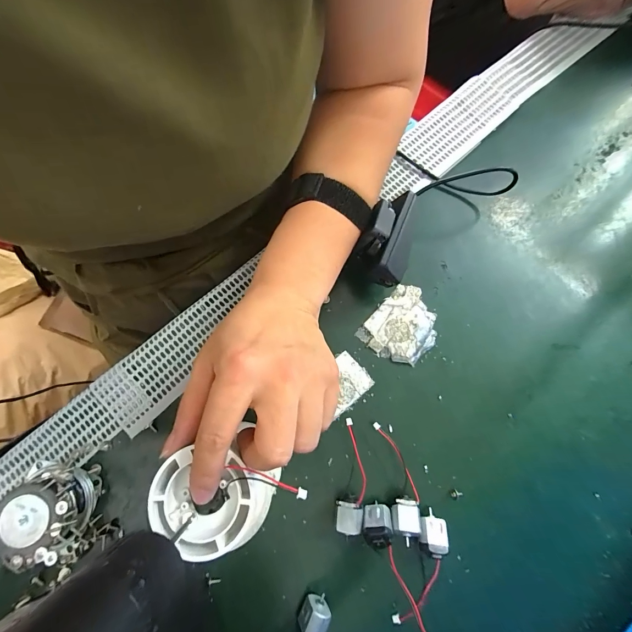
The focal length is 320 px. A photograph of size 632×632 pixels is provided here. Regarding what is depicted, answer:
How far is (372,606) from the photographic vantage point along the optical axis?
22.6 cm

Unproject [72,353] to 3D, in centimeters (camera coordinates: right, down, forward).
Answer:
(-59.9, 9.2, 77.9)

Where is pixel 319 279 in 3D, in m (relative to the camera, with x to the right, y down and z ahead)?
(0.002, -0.025, 0.221)

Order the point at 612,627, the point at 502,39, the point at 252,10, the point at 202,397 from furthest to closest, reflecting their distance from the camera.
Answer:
the point at 502,39
the point at 612,627
the point at 202,397
the point at 252,10

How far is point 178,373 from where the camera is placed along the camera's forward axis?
0.854 ft

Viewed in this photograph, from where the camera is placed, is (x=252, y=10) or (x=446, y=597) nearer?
(x=252, y=10)

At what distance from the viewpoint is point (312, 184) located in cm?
23.0

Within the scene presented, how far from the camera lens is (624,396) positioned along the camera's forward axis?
0.262 m

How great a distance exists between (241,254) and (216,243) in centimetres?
2.5

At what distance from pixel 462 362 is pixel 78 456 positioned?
1.013 ft

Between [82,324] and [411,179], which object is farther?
[82,324]

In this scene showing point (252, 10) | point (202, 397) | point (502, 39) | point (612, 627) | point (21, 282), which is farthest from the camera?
point (21, 282)

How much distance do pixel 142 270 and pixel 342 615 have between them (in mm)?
311

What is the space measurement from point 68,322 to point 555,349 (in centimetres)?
97.7

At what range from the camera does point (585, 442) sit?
25.7 centimetres

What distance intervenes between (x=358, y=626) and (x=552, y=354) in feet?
0.830

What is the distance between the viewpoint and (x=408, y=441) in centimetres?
25.5

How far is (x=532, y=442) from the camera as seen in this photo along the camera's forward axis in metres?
0.256

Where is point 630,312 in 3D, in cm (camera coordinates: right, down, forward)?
(27.1, -0.3, 28.7)

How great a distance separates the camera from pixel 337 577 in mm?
231

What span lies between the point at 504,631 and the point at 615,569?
3.49 inches

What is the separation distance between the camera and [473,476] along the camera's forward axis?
24.9 cm

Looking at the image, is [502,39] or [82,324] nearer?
[502,39]
